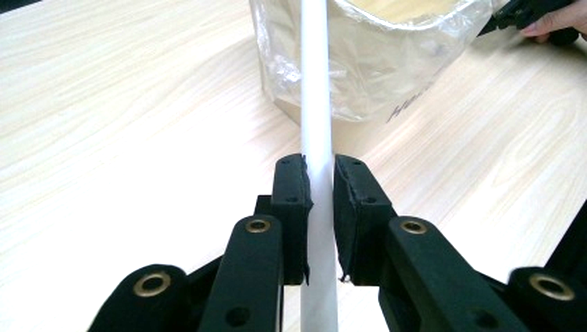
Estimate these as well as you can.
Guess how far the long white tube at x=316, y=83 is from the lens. ~12.2 centimeters
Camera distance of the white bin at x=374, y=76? ~18.6 centimeters
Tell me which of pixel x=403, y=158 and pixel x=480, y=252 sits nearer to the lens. Pixel x=480, y=252
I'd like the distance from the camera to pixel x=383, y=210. ~7.7 centimeters
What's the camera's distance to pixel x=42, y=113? ~29.8 centimeters
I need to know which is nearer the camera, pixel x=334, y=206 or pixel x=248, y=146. Pixel x=334, y=206
